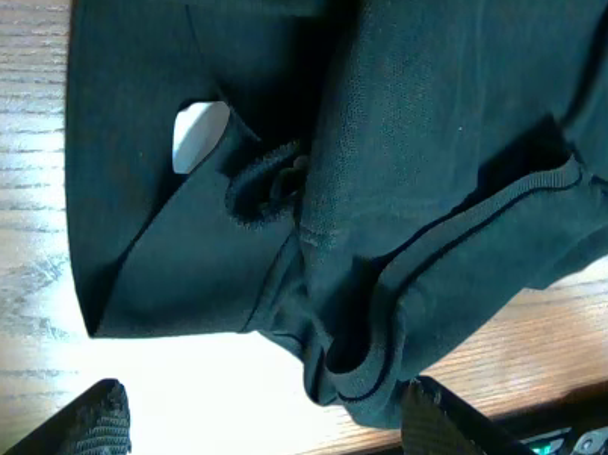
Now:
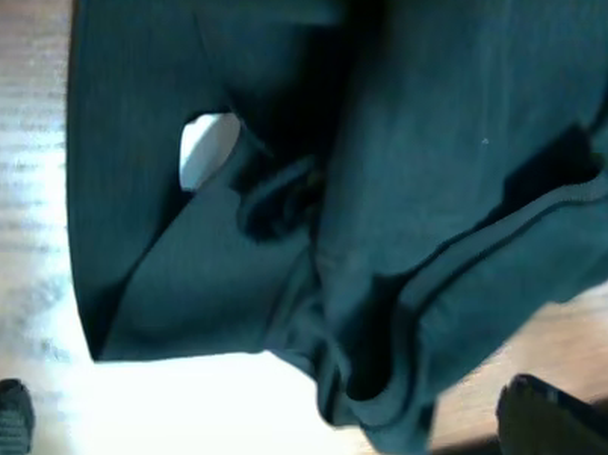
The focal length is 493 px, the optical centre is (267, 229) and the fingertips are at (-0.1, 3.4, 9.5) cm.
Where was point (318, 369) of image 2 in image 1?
[305, 350]
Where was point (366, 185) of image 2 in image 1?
[348, 170]
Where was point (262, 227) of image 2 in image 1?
[249, 209]
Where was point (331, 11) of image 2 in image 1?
[313, 2]
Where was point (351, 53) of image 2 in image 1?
[335, 45]
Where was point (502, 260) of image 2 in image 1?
[478, 244]
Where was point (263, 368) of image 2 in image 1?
[251, 347]
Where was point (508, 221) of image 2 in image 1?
[484, 206]
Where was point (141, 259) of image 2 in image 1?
[136, 240]
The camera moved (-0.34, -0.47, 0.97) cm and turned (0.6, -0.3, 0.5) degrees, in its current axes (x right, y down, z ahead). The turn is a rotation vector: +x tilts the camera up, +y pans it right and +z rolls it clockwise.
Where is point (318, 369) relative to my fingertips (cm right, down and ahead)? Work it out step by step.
Match in image 1: (305, 350)
Lens distortion: small
With the camera's turn undone = (305, 350) rotated by (-0.6, 0.3, -0.5) degrees = (309, 355)
Parallax in y = 355 - 369 = -14 px
Pixels from centre = 355 - 229 = 126 px
Depth = (focal length * move down - pixels from centre * move ahead) / parallax = (493 * (-0.47) - 126 * 0.97) / (-14) = (-231.71 - 122.22) / (-14) = -353.93 / (-14) = 25.3 cm
Right of the camera = (x - centre x) * depth / focal length = (318 - 267) * 25.3 / 493 = 2.6 cm
Down from the camera = (y - centre y) * depth / focal length = (369 - 229) * 25.3 / 493 = 7.2 cm
From the fingertips = (right, down, depth) - fingertips = (2.6, 7.2, 25.3) - (-0.1, 3.4, 9.5) = (2.7, 3.8, 15.8) cm
Between the fingers? no
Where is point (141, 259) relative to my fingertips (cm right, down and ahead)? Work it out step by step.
Match in image 1: (136, 240)
Lens distortion: small
With the camera's turn undone = (136, 240) rotated by (-0.6, 0.3, -0.5) degrees = (139, 246)
Parallax in y = 246 - 259 = -13 px
Pixels from centre = 246 - 229 = 17 px
Depth = (focal length * move down - pixels from centre * move ahead) / parallax = (493 * (-0.47) - 17 * 0.97) / (-13) = (-231.71 - 16.49) / (-13) = -248.2 / (-13) = 19.1 cm
Right of the camera = (x - centre x) * depth / focal length = (141 - 267) * 19.1 / 493 = -4.9 cm
Down from the camera = (y - centre y) * depth / focal length = (259 - 229) * 19.1 / 493 = 1.2 cm
From the fingertips = (right, down, depth) - fingertips = (-4.9, 1.2, 19.1) - (-0.1, 3.4, 9.5) = (-4.8, -2.2, 9.6) cm
Between the fingers? no
